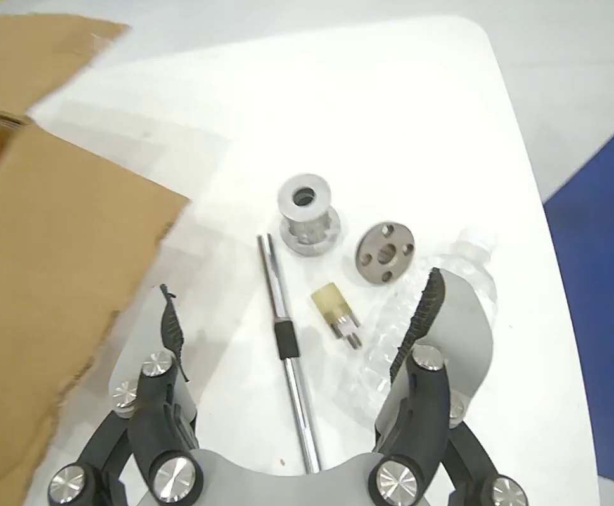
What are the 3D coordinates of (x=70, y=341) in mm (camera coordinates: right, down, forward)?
(-143, 53, 173)

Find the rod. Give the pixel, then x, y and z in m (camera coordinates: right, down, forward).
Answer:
(287, 339), at (-0.020, 0.077, 0.260)

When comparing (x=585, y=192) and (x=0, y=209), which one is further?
(x=585, y=192)

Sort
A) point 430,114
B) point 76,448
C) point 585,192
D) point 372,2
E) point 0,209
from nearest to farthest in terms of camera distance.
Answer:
point 0,209
point 76,448
point 430,114
point 585,192
point 372,2

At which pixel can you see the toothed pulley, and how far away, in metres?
(308,216), 0.250 metres

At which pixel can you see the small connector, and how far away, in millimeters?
[330, 302], 261 millimeters

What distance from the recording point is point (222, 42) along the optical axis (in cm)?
144.5

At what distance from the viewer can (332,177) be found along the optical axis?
1.103ft

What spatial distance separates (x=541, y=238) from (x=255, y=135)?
323mm

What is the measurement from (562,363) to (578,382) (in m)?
0.018

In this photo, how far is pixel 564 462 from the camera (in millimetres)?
211

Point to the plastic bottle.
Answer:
(474, 253)

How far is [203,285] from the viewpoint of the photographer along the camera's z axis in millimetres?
309

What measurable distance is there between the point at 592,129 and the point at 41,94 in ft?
4.810

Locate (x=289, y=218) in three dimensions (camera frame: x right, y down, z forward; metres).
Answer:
(-0.018, -0.026, 0.253)

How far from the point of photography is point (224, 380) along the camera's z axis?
0.883 feet

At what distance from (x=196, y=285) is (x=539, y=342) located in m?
0.322

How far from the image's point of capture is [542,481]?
20.8 centimetres

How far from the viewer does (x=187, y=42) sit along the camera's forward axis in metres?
1.485

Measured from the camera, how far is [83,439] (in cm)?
26.4

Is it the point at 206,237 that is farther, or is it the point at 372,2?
the point at 372,2
